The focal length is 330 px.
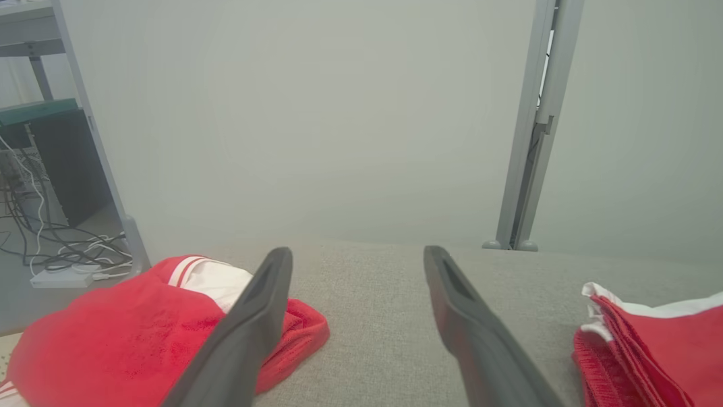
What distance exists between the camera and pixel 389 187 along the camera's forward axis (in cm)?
73.1

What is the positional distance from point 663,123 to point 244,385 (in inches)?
31.39

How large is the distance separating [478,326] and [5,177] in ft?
5.919

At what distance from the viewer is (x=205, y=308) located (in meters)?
0.250

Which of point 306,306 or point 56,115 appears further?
point 56,115

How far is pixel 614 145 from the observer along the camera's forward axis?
2.036 feet

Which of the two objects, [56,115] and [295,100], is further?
[56,115]

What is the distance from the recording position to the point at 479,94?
24.90 inches

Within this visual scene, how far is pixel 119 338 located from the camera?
214 millimetres

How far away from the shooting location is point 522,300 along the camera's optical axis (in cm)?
32.4

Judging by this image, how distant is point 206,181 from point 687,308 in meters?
0.872

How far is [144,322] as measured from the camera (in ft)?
0.751

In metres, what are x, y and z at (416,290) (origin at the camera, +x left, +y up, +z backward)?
(-0.058, -0.093, -0.345)

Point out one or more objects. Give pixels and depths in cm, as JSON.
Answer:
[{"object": "crumpled garment", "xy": [121, 333], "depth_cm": 21.7}]

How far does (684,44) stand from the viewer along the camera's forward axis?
0.544 meters

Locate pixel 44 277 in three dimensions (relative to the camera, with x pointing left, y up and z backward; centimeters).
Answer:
(107.8, -24.8, -105.6)

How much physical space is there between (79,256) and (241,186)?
825 millimetres

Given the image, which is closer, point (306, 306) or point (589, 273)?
point (306, 306)
